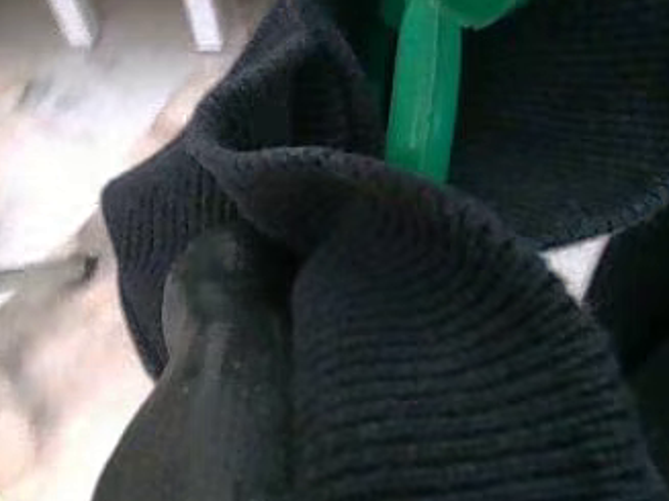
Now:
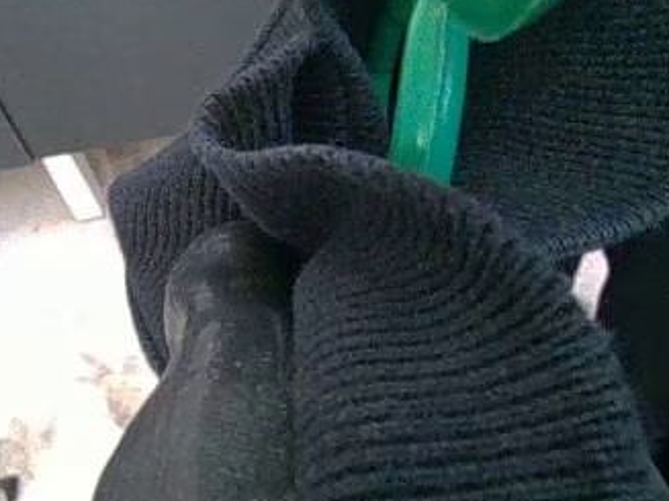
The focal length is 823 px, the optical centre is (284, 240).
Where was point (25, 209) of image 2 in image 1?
[153, 27]
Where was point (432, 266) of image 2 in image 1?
on the gripper
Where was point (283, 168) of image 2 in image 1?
on the gripper
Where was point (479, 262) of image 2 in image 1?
on the gripper
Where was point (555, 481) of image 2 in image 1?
on the gripper
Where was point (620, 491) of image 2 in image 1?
on the gripper
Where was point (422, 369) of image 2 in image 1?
on the gripper
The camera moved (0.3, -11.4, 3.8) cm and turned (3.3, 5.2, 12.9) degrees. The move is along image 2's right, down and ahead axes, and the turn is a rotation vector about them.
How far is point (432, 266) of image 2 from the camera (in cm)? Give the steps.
In image 1: it moves with the camera, so can't triangulate
Depth by eye ≈ 6.4 cm
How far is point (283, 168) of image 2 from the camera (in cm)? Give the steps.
In image 1: it moves with the camera, so can't triangulate
Depth by eye ≈ 7.1 cm
